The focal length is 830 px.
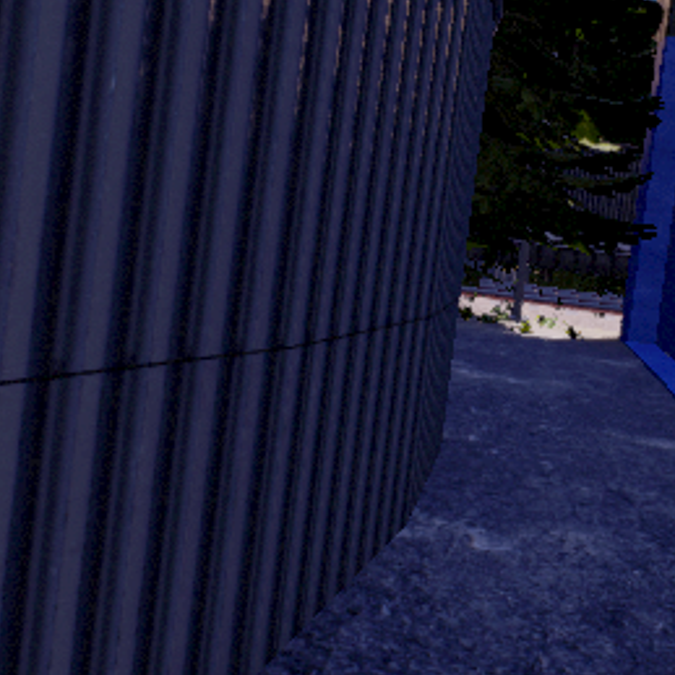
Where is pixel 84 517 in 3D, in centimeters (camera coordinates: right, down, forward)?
(-50, 37, 193)

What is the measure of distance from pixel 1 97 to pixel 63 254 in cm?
32

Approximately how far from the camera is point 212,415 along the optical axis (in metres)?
2.23

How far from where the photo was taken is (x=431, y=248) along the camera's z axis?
12.0 ft

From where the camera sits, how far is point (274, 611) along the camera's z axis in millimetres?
2678

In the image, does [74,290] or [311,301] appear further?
[311,301]

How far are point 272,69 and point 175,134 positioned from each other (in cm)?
38

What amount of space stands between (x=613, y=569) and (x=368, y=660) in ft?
4.50

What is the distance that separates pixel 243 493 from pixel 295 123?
1.01m

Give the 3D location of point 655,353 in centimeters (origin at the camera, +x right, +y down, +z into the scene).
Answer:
(474, 24, 1177)

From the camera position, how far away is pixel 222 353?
222 centimetres

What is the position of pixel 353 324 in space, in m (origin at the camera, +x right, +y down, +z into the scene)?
(0.07, -0.05, 2.90)

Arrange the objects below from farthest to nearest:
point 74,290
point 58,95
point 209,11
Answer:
point 209,11 → point 74,290 → point 58,95

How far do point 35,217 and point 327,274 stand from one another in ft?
3.54

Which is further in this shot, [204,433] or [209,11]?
[204,433]

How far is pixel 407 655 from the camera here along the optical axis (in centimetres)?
277

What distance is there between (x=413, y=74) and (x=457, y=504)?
2242 mm

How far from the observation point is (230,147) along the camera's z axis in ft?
6.87

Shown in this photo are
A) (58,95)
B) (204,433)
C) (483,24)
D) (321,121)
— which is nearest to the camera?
(58,95)

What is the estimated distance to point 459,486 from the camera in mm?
4622

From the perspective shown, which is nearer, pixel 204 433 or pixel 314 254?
pixel 204 433

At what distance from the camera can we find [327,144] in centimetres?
246

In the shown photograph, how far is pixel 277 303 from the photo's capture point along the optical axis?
7.80 feet
